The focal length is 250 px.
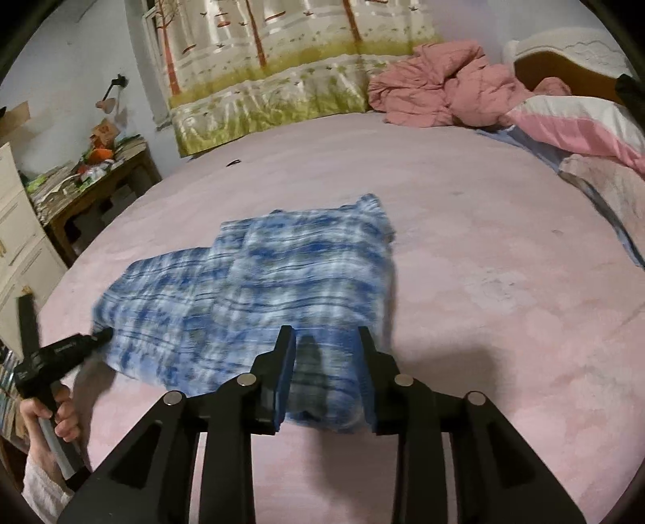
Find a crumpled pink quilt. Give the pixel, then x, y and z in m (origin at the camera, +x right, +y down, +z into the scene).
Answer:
(440, 85), at (0.446, -0.694, 0.662)

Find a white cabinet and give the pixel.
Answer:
(16, 242)

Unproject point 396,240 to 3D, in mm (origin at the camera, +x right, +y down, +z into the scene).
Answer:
(91, -36, 290)

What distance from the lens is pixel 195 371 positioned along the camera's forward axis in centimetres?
16.6

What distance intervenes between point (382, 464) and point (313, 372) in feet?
0.27

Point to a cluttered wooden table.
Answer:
(92,185)

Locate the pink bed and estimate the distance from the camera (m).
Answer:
(484, 242), 0.253 m

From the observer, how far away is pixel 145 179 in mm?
1430

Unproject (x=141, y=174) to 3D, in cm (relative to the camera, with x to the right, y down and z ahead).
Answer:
(-135.1, -71.2, 140.2)

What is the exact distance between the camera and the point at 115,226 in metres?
0.73

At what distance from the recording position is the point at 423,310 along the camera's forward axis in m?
0.21

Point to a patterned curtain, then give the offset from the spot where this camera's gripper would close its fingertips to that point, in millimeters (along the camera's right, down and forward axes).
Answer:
(282, 73), offset (-203, -1065, 859)

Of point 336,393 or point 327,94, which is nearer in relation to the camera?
point 336,393

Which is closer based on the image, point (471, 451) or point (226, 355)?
point (471, 451)

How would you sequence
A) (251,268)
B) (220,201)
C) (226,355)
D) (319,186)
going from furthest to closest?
(220,201) > (319,186) > (251,268) > (226,355)

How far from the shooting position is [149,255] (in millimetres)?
429

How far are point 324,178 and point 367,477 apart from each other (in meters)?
0.50

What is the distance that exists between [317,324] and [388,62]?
1341 mm

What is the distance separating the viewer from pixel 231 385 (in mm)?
74

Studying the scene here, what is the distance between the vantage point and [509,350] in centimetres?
15.3

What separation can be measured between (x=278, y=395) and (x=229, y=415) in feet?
0.06

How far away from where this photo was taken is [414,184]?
1.311 ft
